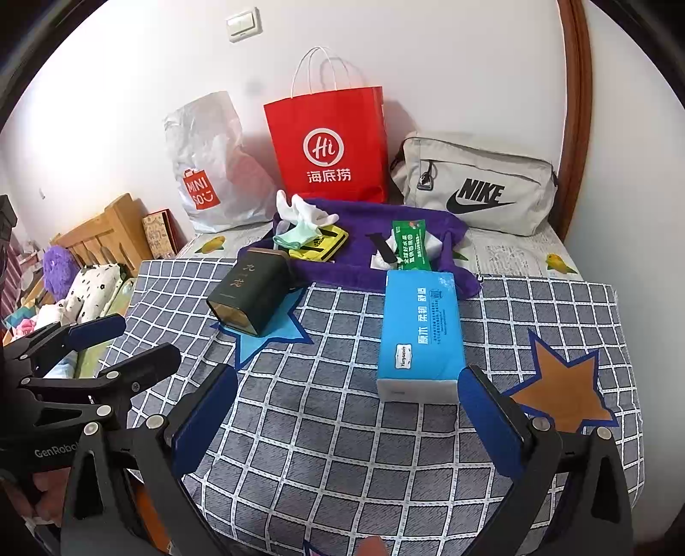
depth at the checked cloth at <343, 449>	9 in
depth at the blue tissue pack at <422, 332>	10 in
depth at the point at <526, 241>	18 in
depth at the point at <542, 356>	11 in
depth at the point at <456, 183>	18 in
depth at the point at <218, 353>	13 in
